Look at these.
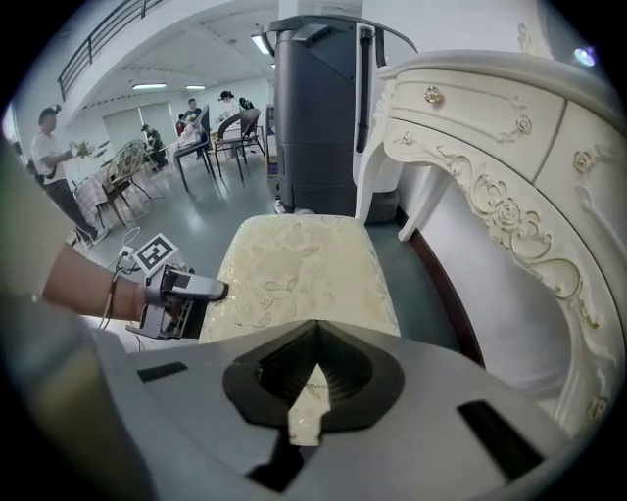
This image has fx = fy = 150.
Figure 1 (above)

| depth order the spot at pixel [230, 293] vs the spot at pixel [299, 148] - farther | spot at pixel [299, 148] |
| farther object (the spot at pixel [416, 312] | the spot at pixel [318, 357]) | spot at pixel [416, 312] |
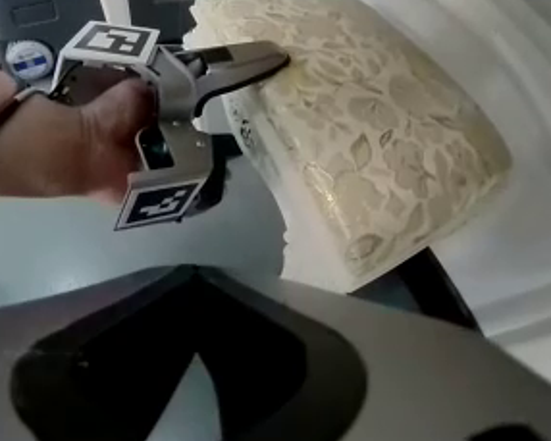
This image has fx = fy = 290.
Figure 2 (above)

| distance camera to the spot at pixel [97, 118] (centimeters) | 16 |
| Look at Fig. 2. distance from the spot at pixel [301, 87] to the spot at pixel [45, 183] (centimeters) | 20 |
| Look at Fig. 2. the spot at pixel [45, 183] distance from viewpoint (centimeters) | 15 |
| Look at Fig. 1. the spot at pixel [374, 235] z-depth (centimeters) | 86 |
